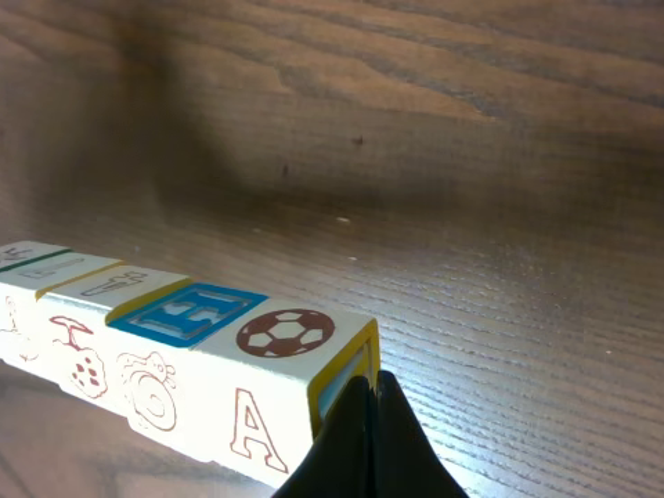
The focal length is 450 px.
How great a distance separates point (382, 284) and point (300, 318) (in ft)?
0.29

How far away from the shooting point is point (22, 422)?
10.83 inches

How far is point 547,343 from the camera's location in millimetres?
168

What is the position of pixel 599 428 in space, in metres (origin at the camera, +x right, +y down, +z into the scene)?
(0.100, 0.067, 0.161)

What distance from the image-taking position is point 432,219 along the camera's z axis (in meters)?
0.19

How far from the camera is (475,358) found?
179mm

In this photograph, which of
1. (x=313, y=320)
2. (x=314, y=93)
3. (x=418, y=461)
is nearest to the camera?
(x=418, y=461)

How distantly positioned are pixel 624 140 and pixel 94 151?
26.2 centimetres

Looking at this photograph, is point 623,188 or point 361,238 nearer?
point 623,188

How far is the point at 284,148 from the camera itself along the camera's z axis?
214mm

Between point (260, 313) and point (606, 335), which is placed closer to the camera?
point (260, 313)

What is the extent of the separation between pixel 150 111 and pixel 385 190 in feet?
0.46

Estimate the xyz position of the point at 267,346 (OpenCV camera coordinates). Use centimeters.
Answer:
(-1.4, 2.1, 9.9)

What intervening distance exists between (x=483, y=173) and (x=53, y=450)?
0.915 ft

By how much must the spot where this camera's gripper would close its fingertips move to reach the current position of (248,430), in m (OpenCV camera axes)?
(-0.023, 0.004, 0.001)

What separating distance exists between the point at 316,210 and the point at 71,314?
0.11m

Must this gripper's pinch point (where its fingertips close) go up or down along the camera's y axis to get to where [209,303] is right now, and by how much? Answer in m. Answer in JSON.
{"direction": "up", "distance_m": 0.020}

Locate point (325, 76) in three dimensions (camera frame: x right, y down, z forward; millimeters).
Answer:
(-3, -79, 207)

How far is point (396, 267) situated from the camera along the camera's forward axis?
192 millimetres

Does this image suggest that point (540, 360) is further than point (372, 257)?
No

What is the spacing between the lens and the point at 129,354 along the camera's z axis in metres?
0.11

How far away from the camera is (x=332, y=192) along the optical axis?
0.20 m

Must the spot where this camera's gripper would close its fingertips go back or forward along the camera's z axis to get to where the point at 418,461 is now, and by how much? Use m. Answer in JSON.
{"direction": "back", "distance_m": 0.035}

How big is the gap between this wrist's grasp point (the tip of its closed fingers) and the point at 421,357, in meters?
0.10

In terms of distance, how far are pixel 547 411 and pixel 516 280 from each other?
5.2cm

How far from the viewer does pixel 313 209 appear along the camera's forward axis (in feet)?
0.68

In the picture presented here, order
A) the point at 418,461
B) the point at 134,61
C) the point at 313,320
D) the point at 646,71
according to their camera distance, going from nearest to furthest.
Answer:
the point at 418,461, the point at 313,320, the point at 646,71, the point at 134,61
